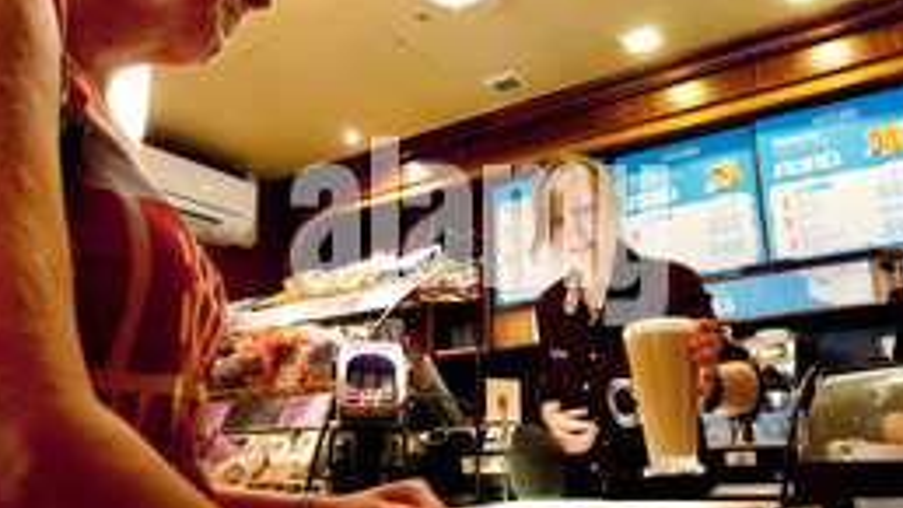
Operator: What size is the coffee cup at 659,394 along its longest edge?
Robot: 17 cm
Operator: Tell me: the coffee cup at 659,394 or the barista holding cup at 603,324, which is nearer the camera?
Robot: The coffee cup
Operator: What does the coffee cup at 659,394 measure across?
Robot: 9 cm
